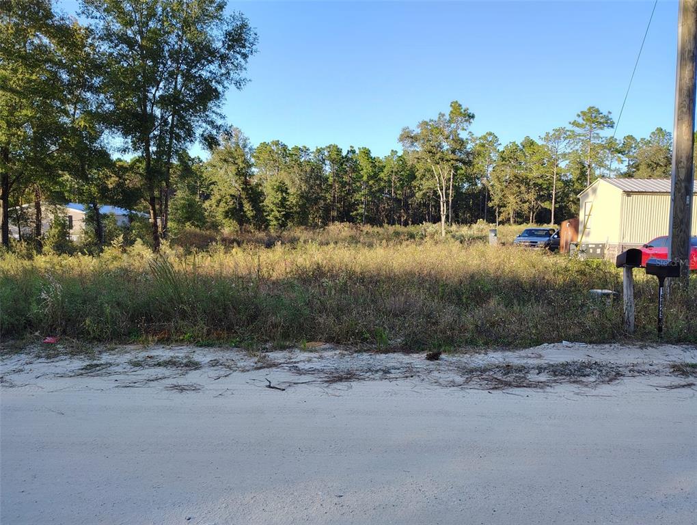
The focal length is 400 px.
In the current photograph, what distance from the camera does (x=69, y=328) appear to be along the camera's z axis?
6.09 meters

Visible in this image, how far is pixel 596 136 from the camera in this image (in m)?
54.2

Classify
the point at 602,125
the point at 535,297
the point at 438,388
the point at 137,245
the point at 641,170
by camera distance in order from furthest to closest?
the point at 641,170 > the point at 602,125 > the point at 137,245 > the point at 535,297 > the point at 438,388

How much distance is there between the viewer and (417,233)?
36.7m

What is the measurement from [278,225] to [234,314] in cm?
3775

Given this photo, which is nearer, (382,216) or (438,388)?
(438,388)

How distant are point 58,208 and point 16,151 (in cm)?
1312

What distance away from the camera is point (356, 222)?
6719 centimetres

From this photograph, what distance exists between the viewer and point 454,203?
7956cm

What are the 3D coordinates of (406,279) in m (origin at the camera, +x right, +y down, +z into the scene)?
(1.24, 0.36, 8.57)

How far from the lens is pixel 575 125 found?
5459 cm

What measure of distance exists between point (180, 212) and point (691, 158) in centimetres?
3221

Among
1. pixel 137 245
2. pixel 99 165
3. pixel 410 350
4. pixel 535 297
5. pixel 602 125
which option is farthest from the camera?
pixel 602 125

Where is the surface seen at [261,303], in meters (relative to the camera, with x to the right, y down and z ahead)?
(-1.39, 0.65, 6.39)

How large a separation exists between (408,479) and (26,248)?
23.2m

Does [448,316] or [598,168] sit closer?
[448,316]

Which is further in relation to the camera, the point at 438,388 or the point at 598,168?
the point at 598,168

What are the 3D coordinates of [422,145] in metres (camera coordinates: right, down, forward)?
(8.88, -14.04, 47.91)

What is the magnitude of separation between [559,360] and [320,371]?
9.45 feet

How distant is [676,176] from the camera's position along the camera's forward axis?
7066mm

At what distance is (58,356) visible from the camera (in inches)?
205

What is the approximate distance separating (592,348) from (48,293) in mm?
8303

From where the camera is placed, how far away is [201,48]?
1931cm
